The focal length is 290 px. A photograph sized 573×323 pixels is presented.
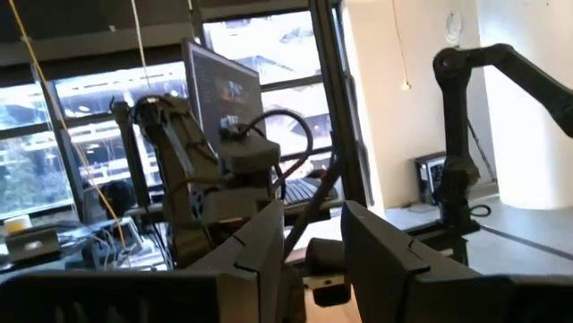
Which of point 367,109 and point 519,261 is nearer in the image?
point 519,261

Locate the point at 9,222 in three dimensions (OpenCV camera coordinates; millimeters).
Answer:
(-1657, 340, 1701)

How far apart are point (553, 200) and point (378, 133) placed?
1.576m

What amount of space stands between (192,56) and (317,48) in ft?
1.521

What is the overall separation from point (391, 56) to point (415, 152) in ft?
3.479

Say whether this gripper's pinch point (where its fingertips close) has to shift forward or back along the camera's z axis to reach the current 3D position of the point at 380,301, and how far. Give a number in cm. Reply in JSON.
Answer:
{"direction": "back", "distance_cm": 3.4}

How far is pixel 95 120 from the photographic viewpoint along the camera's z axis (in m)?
2.957

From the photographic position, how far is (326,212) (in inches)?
36.16

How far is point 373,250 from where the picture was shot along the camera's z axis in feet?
0.255

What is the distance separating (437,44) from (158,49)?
2.934 m

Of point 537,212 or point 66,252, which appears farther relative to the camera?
point 537,212

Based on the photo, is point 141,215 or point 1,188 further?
point 1,188

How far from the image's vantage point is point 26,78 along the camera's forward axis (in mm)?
2794

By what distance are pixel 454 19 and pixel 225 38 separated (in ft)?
8.060

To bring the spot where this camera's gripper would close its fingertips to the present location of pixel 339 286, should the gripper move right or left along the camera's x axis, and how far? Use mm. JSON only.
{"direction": "right", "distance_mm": 36}

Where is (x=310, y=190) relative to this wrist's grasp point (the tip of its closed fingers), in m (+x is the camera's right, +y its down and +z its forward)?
(0.066, 0.075, 0.944)

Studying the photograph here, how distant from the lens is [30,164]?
291.4cm

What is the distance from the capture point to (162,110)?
0.452 meters

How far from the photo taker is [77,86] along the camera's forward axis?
113.59 inches

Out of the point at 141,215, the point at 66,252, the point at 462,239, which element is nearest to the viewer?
the point at 462,239

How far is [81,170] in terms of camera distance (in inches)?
117.52

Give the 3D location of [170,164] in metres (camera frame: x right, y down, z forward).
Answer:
(-0.200, 0.000, 0.489)

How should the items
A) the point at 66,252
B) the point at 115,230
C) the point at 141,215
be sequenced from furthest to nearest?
the point at 115,230
the point at 66,252
the point at 141,215

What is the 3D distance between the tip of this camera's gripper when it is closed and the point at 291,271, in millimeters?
145

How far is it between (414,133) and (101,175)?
3.348 meters

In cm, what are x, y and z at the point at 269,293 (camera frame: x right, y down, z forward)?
(-0.5, 3.2, 7.2)

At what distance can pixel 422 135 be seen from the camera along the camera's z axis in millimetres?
3141
